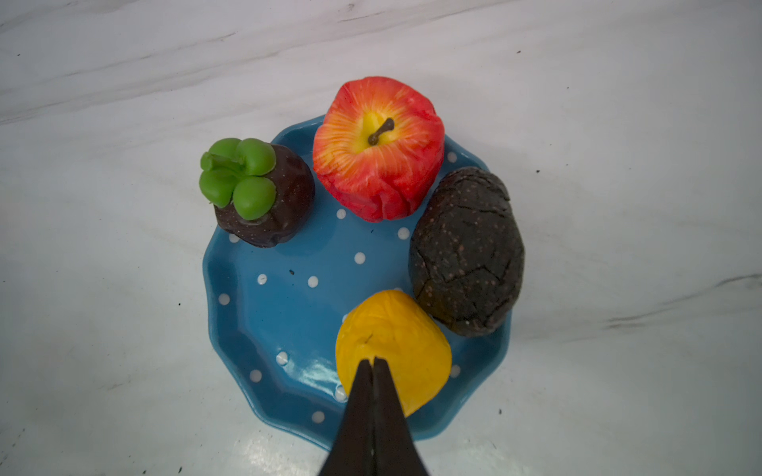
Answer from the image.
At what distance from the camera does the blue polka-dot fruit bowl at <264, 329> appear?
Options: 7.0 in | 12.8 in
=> 7.0 in
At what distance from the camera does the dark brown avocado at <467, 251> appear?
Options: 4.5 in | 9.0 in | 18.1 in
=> 4.5 in
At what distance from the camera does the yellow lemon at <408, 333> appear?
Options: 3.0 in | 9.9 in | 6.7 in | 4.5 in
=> 4.5 in
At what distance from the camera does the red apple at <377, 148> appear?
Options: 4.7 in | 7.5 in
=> 4.7 in
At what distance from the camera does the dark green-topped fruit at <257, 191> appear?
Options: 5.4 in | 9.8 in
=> 5.4 in
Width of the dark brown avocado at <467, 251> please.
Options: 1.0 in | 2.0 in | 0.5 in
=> 2.0 in
